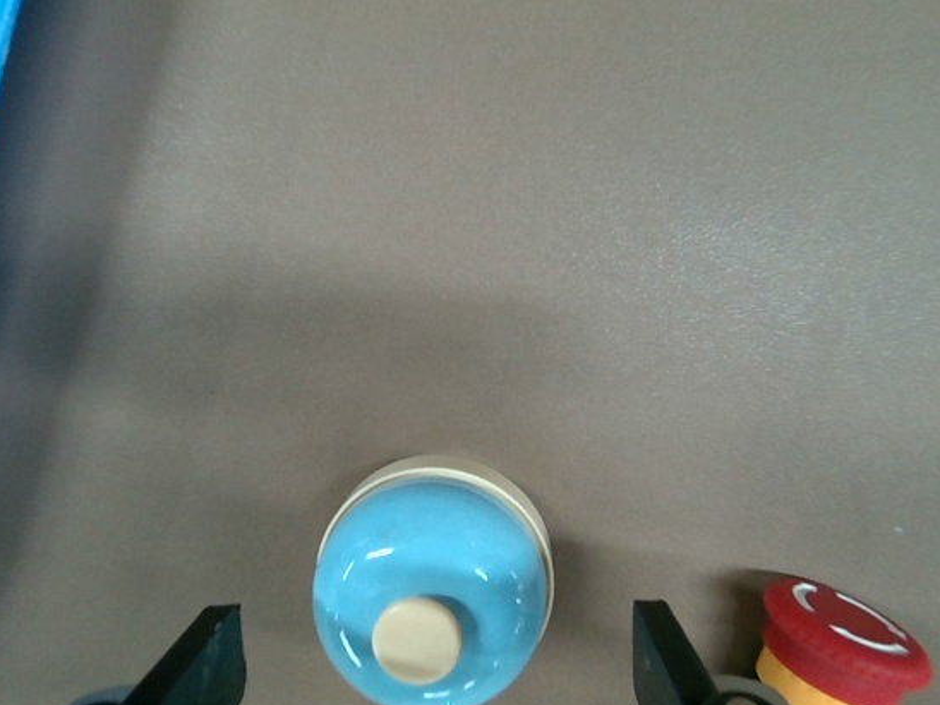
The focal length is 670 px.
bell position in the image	(433, 597)
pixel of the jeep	not in view
